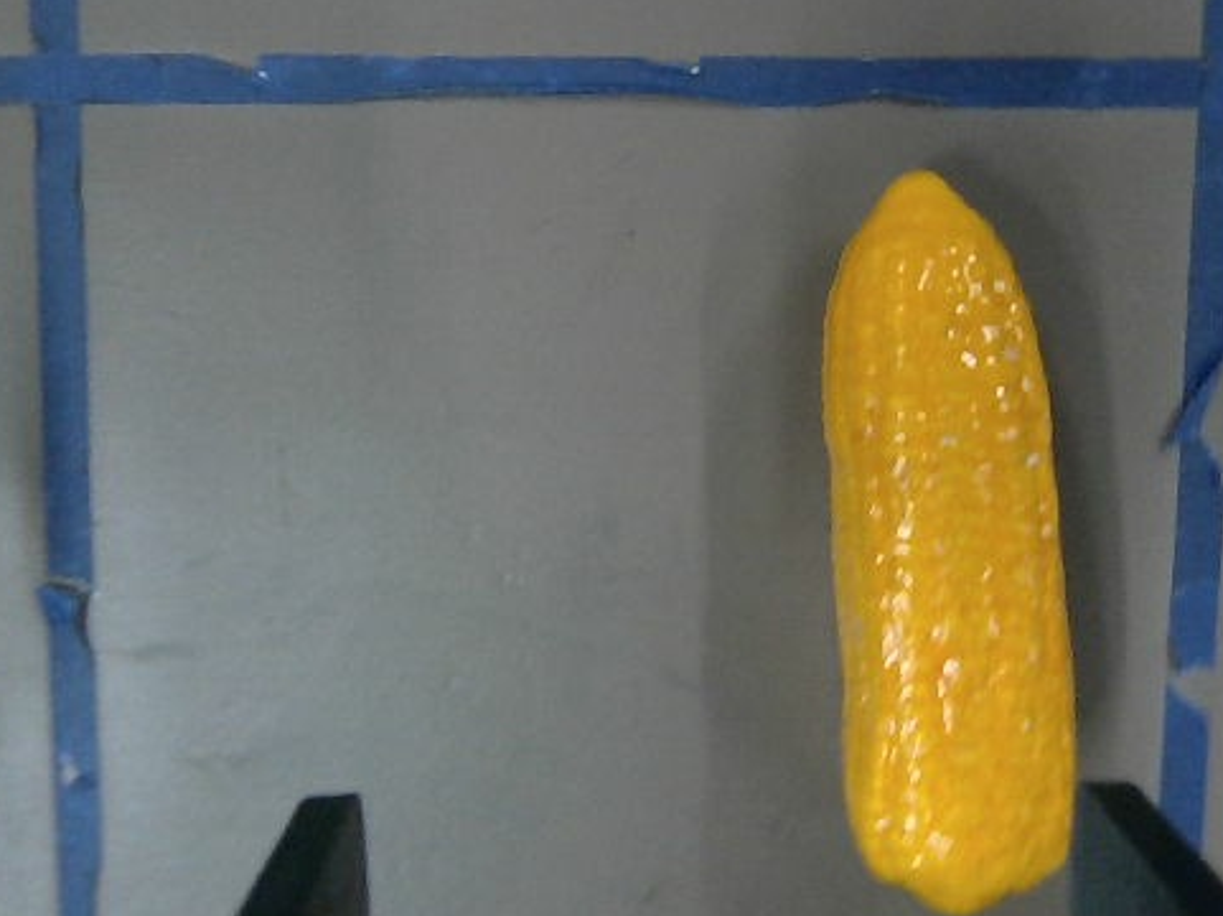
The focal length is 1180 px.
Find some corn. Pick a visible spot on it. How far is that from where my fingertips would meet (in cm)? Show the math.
Where the fingertips would meet: at (712, 826), depth: about 16.0 cm
Corn: at (954, 632), depth: about 20.5 cm
Ahead = object depth - fingertip depth = 20.5 - 16.0 = 4.5 cm
Right of the fingertips: about 4.5 cm
Down from the fingertips: about -1.7 cm
Distance = sqrt(ahead^2 + right^2 + down^2) = sqrt(4.5^2 + 4.5^2 + (-1.7)^2) = 6.6 cm
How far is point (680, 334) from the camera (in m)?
0.241
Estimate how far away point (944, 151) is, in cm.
23.6
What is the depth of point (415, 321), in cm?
24.2
